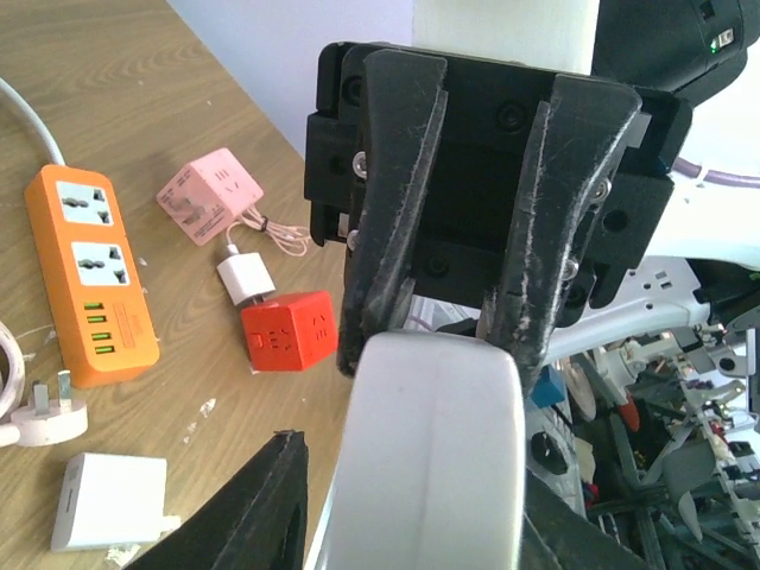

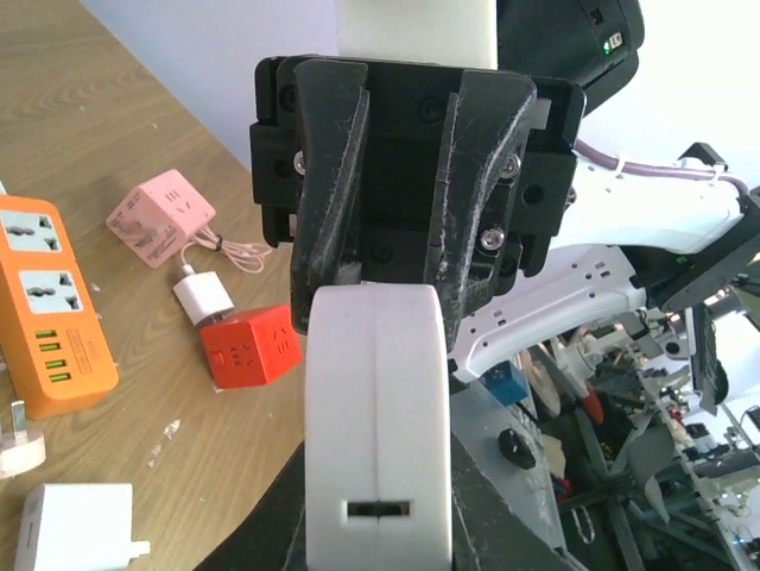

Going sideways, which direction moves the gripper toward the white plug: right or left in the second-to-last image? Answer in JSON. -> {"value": "left"}
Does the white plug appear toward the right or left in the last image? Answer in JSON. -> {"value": "left"}
